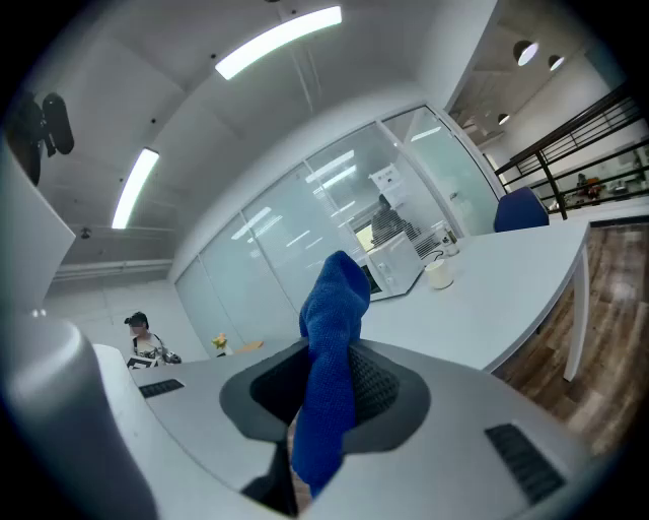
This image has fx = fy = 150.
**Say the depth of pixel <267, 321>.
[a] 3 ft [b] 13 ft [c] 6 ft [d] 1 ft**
[c] 6 ft

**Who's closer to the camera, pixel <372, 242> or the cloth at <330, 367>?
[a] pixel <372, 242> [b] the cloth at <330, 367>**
[b] the cloth at <330, 367>

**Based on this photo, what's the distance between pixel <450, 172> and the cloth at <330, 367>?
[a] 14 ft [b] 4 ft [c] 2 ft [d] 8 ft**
[d] 8 ft

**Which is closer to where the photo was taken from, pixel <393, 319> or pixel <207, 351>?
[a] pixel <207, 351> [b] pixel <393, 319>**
[b] pixel <393, 319>

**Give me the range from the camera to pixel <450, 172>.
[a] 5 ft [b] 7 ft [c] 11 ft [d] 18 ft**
[a] 5 ft

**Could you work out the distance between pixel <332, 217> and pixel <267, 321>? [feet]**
5 ft

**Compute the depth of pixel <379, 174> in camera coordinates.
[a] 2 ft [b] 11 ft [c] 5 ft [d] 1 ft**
[c] 5 ft

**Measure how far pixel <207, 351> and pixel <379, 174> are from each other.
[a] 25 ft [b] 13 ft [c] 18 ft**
[b] 13 ft

